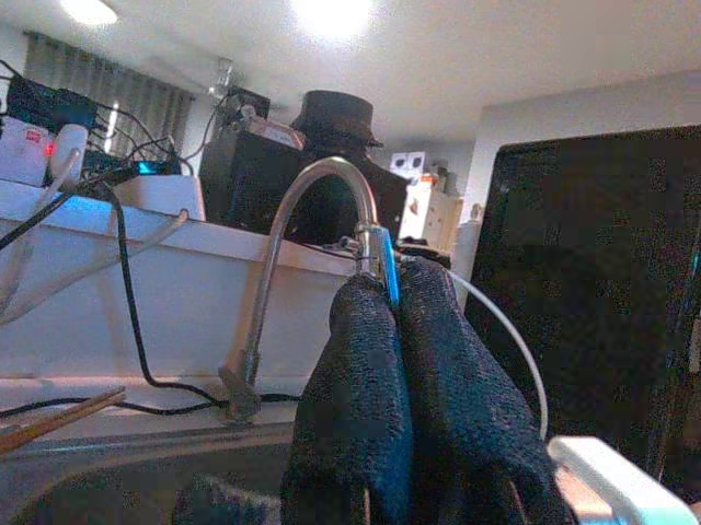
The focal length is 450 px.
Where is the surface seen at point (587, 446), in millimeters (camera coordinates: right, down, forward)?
(66, 52, 125)

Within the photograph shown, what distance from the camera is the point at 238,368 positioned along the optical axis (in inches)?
20.84

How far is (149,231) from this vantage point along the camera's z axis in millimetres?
461

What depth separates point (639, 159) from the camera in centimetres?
50.5

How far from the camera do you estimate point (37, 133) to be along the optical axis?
1.467 ft

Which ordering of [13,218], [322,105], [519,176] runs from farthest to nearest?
1. [322,105]
2. [519,176]
3. [13,218]

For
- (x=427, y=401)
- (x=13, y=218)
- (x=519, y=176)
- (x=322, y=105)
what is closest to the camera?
(x=427, y=401)

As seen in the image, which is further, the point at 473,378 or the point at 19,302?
the point at 19,302

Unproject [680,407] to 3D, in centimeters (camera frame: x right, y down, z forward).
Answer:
(33.9, 15.1, 45.6)

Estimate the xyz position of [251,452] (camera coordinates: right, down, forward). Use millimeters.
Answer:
(-116, 216, 501)

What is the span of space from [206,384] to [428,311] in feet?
1.713

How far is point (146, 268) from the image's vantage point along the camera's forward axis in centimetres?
48.5

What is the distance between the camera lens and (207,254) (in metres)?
0.521

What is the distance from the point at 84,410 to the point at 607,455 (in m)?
0.288

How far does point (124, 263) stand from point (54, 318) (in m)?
0.114

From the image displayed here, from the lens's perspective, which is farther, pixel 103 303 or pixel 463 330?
pixel 103 303

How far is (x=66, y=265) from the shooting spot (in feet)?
1.455

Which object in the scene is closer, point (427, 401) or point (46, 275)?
point (427, 401)

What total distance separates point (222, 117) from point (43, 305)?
1.441ft

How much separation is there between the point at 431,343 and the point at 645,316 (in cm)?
50.0

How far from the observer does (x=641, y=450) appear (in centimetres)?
45.2

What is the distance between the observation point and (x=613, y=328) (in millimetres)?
489

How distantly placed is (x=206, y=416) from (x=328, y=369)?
520mm
